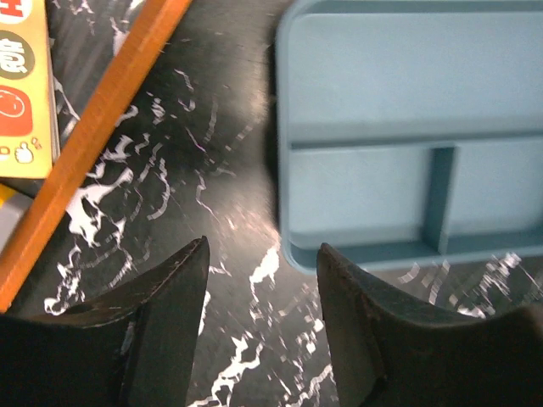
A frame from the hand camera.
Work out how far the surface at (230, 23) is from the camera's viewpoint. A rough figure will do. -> The camera is 18 cm from the surface at (230, 23).
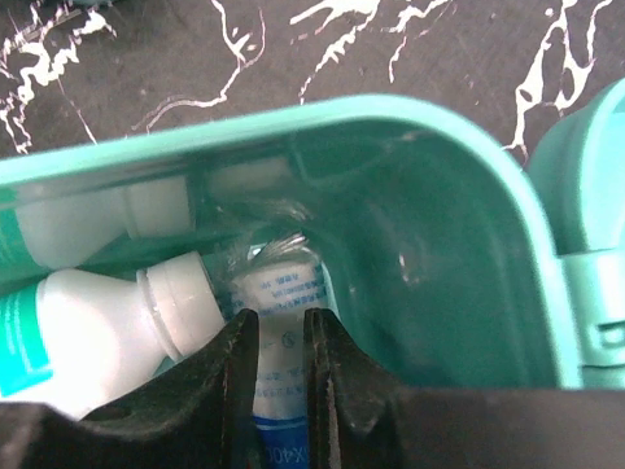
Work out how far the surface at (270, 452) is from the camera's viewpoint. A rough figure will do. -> The camera is 15 cm from the surface at (270, 452).
